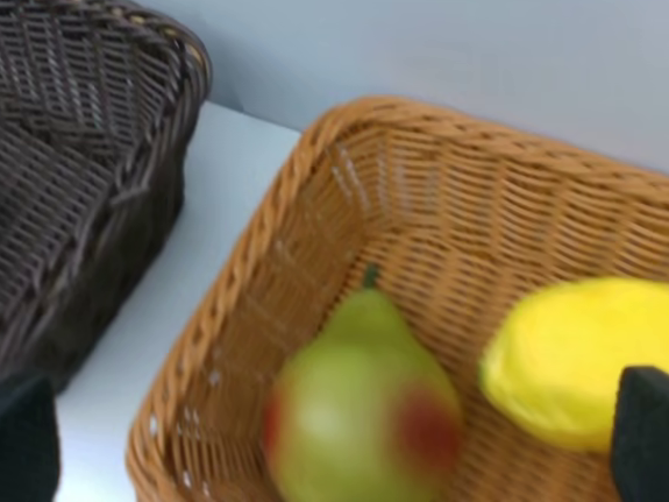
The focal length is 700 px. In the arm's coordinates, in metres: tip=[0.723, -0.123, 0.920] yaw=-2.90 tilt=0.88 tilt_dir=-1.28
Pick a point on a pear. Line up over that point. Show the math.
Pear: at (364, 398)
Where the gripper would land: (353, 497)
Error right in the image: about 0.005 m
Error up in the image: about 0.029 m
Image right, in the arm's axes = (cos(yaw), sin(yaw)) = (cos(-2.90), sin(-2.90)) = (-0.971, -0.239)
Image up, in the arm's axes = (-sin(yaw), cos(yaw)) = (0.239, -0.971)
Move = error right * image right + error up * image up = 0.005 * (-0.971, -0.239) + 0.029 * (0.239, -0.971) = (0.002, -0.029) m
New position = tip + move = (0.723, -0.123) + (0.002, -0.029) = (0.725, -0.152) m
Length of the move = sqrt(0.002^2 + (-0.029)^2) = 0.029 m
Lined up before moving (within 0.02 m)? 0.029 >= 0.02, so no
